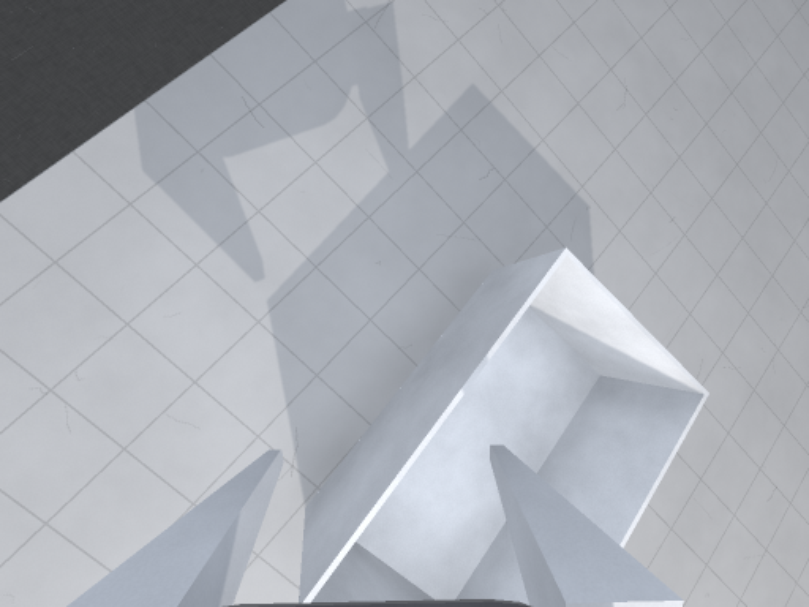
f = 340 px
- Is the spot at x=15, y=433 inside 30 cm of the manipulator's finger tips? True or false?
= True.
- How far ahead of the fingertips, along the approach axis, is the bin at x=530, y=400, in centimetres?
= 8.5
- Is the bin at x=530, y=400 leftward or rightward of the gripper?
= right
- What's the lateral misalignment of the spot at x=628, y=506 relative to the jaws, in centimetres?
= 12.6 right
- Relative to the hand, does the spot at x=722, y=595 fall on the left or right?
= right
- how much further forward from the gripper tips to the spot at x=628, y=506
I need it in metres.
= 0.013
